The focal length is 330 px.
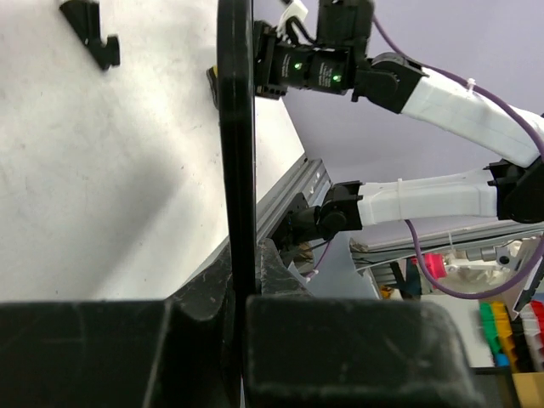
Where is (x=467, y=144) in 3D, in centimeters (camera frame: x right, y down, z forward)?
(45.1, -13.9, 73.8)

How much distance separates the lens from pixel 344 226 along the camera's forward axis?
56.1 cm

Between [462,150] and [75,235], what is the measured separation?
77.8 centimetres

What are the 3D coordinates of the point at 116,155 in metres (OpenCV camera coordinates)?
(-0.161, -0.055, 0.358)

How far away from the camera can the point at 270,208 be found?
0.61 m

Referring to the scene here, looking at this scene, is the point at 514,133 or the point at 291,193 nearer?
the point at 514,133

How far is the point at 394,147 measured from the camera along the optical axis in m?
0.80

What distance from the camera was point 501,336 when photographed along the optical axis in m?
2.36

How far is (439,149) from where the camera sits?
0.76 m

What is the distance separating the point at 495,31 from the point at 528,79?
0.370 feet

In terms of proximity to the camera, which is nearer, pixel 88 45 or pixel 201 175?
pixel 88 45

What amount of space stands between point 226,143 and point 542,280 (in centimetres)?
95.8

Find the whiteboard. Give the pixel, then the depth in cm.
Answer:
[236, 127], 6.0 cm

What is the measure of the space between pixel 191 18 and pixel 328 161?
1.574 ft

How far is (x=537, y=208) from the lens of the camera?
1.441 ft

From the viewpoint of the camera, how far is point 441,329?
0.108 ft

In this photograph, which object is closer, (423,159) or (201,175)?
(201,175)

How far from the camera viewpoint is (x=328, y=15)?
1.361ft
